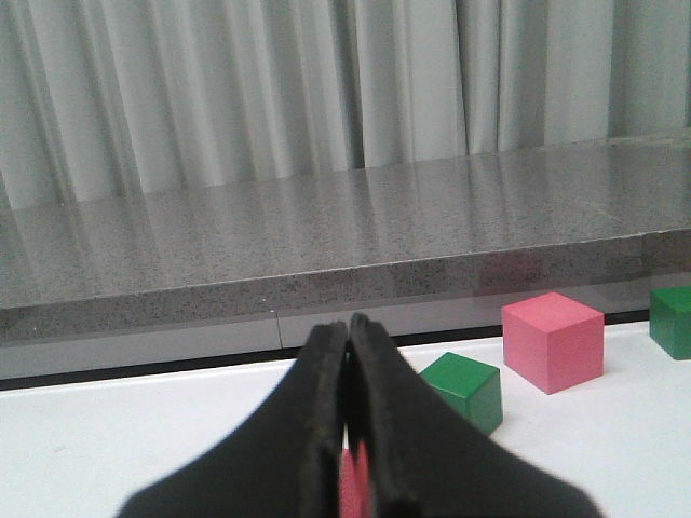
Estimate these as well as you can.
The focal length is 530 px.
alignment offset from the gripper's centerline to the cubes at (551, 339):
Right 174 millimetres and down 163 millimetres.
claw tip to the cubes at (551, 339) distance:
372 millimetres.
